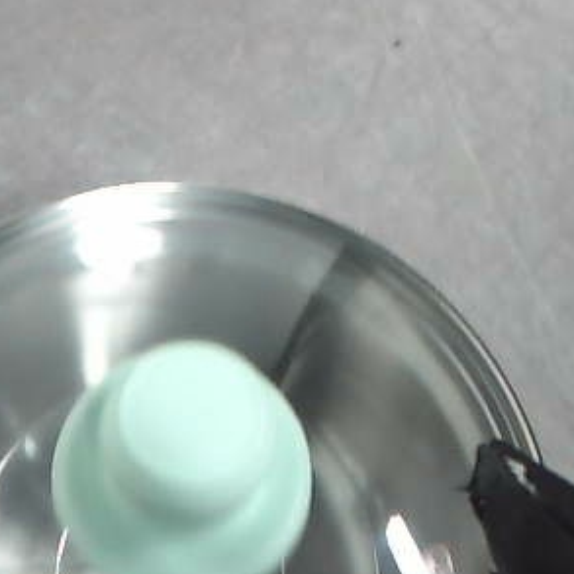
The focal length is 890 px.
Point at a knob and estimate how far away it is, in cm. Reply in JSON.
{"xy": [181, 463], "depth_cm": 14.9}
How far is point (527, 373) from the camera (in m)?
0.371
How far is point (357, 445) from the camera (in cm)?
21.5
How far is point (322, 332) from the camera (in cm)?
22.7
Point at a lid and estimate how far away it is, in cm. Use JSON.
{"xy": [2, 357], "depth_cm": 21.6}
